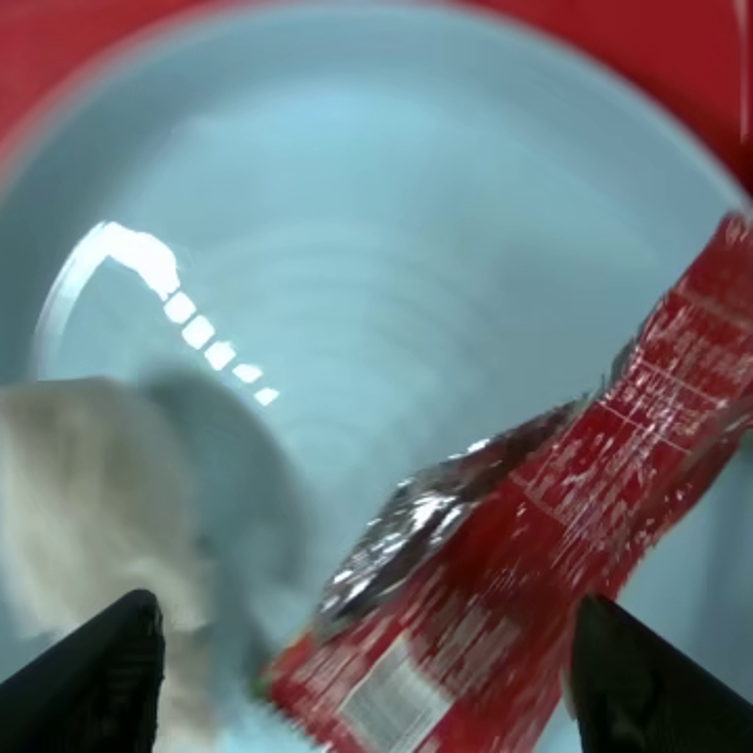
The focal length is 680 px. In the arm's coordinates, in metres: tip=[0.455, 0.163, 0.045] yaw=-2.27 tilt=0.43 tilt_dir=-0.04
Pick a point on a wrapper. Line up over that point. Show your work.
Wrapper: at (421, 670)
Spot straight below the gripper: (406, 559)
Gap right in the picture ~ 0.003 m
Gap up in the picture ~ -0.021 m
Picture right, in the arm's axes = (cos(yaw), sin(yaw)) = (cos(-2.27), sin(-2.27)) = (-0.644, -0.765)
Picture up, in the arm's axes = (-sin(yaw), cos(yaw)) = (0.765, -0.644)
Move = gap right * picture right + gap up * picture up = 0.003 * (-0.644, -0.765) + (-0.021) * (0.765, -0.644) = (-0.018, 0.011) m
Goal = tip + move = (0.455, 0.163) + (-0.018, 0.011) = (0.437, 0.174) m
Distance to move = sqrt((-0.018)**2 + 0.011**2) = 0.021 m
Lined up before moving (within 0.02 m)? 0.021 >= 0.02, so no
